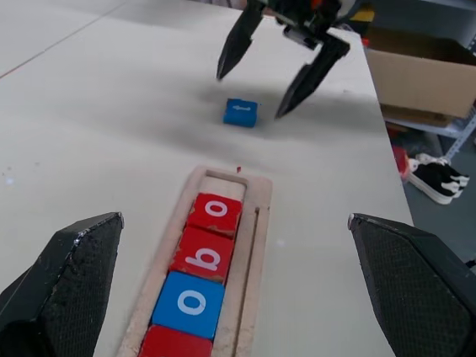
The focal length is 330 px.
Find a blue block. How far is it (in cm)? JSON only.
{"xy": [188, 306], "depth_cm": 16.5}
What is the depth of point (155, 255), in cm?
19.0
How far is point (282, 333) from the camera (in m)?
0.169
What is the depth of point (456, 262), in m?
0.068
